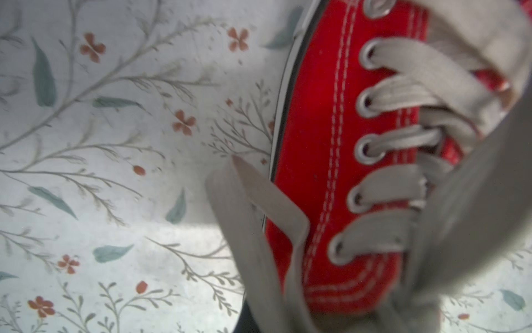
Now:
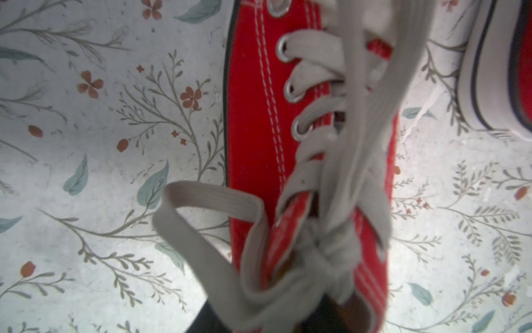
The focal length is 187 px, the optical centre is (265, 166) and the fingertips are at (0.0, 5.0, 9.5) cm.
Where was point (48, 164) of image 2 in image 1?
[151, 198]
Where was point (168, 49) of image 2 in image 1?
[255, 79]
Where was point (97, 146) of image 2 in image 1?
[192, 179]
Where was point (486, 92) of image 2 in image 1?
out of view
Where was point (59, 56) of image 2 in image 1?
[155, 99]
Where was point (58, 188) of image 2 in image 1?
[162, 219]
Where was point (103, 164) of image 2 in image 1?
[199, 195]
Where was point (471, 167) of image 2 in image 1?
out of view
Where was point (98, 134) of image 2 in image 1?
[193, 168]
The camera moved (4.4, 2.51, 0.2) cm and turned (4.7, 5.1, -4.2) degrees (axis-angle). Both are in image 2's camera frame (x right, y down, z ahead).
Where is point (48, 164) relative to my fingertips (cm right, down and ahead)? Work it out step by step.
Same point in image 1: (151, 198)
Lens distortion: small
Corrected for the turn = (151, 198) rotated by (-4.7, -5.1, 4.2) degrees = (122, 207)
Shift in x = 122 − 48 = 74 px
Pixels from centre = 122 − 265 = -143 px
Depth = (focal length × move right − pixels from centre × move ahead) ÷ shift = (187 × 4.4 − (-143) × 0.2) ÷ 74 = (822.8 − (-28.6)) ÷ 74 = 851.4 ÷ 74 = 11.5 cm
Right of the camera = (x − centre x) × depth ÷ focal length = (48 − 265) × 11.5 ÷ 187 = -13.3 cm
Down from the camera = (y − centre y) × depth ÷ focal length = (164 − 166) × 11.5 ÷ 187 = -0.1 cm
Offset = (right, down, depth) − fingertips = (-13.3, -0.1, 11.5) − (0.0, 5.0, 9.5) = (-13.3, -5.1, 2.0) cm
Between the fingers? no
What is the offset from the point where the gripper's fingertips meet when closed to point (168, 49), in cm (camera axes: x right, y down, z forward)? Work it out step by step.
Same point in image 1: (255, 79)
Lens distortion: small
Corrected for the turn = (255, 79) rotated by (-4.7, -5.1, 4.2) degrees = (245, 95)
Shift in x = 245 − 168 = 77 px
Pixels from centre = 245 − 265 = -20 px
Depth = (focal length × move right − pixels from centre × move ahead) ÷ shift = (187 × 4.4 − (-20) × 0.2) ÷ 77 = (822.8 − (-4)) ÷ 77 = 826.8 ÷ 77 = 10.7 cm
Right of the camera ≈ -5.6 cm
Down from the camera ≈ -6.3 cm
Offset = (right, down, depth) − fingertips = (-5.6, -6.3, 10.7) − (0.0, 5.0, 9.5) = (-5.6, -11.3, 1.2) cm
Between the fingers? no
